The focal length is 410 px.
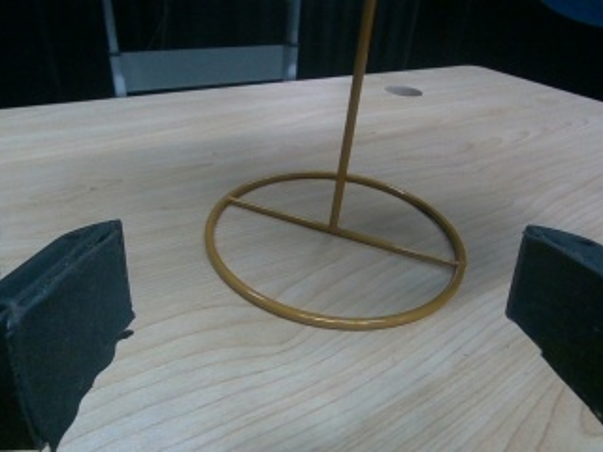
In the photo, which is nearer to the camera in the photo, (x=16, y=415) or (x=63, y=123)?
(x=16, y=415)

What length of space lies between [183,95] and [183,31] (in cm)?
147.3

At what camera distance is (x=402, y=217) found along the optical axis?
284 mm

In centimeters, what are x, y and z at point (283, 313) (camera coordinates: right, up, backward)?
(-0.9, -4.2, -19.8)

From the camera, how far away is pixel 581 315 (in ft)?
0.253

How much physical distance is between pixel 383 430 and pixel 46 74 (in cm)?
161.2

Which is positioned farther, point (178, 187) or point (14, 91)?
point (14, 91)

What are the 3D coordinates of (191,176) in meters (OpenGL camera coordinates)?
(-0.085, 0.038, -0.310)

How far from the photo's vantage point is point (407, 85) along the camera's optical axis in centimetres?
57.8

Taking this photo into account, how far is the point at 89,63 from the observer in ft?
4.792

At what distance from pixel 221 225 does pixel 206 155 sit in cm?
10.6

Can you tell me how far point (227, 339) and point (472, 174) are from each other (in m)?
0.264

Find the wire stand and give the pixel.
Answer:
(334, 247)

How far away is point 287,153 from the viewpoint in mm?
357

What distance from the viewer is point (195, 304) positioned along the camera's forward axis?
0.200 metres

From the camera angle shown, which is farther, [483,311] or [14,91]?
[14,91]

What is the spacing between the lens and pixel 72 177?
293mm

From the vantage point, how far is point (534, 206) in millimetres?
316
